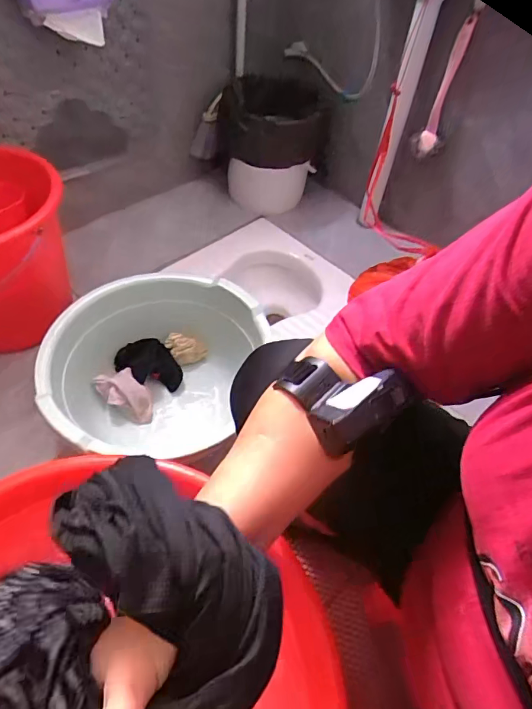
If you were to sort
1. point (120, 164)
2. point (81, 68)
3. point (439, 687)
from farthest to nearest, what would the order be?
1. point (120, 164)
2. point (81, 68)
3. point (439, 687)

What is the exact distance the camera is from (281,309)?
1.259 m

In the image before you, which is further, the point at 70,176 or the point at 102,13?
the point at 70,176

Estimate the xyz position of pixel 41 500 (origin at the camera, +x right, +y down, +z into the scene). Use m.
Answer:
(-0.295, 0.191, 0.601)

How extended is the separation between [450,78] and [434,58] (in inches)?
2.04

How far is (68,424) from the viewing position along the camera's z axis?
2.117ft

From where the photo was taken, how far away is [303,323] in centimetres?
103.5

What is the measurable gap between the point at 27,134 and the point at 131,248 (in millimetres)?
313

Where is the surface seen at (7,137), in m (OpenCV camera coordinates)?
(-0.528, -0.444, 0.932)

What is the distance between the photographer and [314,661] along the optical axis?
531 mm

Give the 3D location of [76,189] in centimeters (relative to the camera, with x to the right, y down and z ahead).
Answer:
(-46.6, -40.6, 112.1)

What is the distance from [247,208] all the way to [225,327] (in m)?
0.491

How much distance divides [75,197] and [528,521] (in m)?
1.194

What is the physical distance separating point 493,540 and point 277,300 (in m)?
1.029

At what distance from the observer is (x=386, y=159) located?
1.099 meters

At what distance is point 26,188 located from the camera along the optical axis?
81.8 cm

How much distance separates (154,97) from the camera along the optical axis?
1.123 m

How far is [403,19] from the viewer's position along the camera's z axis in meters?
1.011

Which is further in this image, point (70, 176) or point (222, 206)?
point (222, 206)

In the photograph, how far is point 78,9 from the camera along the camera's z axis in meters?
0.797

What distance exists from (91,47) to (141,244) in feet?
1.354

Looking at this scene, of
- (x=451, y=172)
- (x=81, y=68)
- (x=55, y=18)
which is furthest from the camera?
(x=451, y=172)

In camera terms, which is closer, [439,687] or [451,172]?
[439,687]
